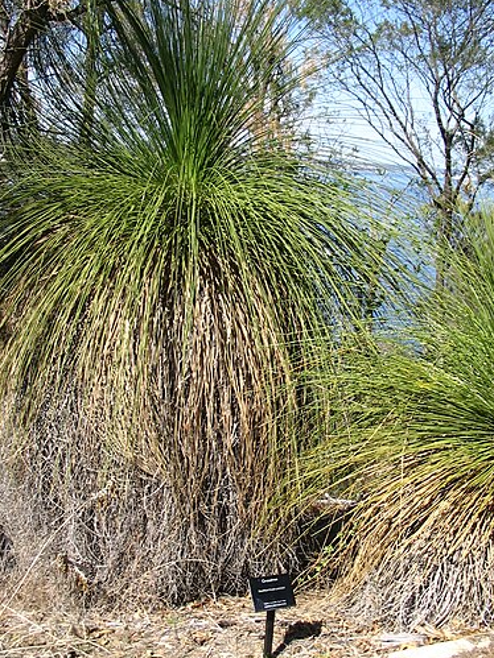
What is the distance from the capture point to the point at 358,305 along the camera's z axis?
321cm

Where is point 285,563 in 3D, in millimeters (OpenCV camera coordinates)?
(151, 910, 3294)

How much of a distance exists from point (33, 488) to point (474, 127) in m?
11.5

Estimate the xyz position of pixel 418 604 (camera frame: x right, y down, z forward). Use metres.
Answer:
(0.60, 0.97, 2.99)

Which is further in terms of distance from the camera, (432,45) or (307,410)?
(432,45)

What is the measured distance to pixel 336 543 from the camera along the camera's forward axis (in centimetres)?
361

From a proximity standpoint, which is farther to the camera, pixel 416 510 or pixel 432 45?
pixel 432 45

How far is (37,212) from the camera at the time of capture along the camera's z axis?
10.7 feet

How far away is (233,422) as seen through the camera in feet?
10.1

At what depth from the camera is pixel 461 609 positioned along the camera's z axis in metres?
2.98

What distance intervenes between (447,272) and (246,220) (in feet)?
3.11

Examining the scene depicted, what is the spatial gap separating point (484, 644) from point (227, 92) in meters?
2.21

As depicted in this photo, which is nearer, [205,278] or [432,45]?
[205,278]

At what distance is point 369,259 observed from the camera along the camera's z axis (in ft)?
10.6

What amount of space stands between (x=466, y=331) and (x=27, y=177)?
1.85 metres

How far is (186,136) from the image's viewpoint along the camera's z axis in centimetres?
323

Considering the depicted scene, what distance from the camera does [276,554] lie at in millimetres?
3227

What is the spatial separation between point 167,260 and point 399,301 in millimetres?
923

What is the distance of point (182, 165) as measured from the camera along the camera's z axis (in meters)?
3.22

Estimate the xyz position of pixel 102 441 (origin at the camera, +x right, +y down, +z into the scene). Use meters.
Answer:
(-0.51, 0.40, 3.01)

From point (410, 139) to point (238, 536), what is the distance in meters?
11.0
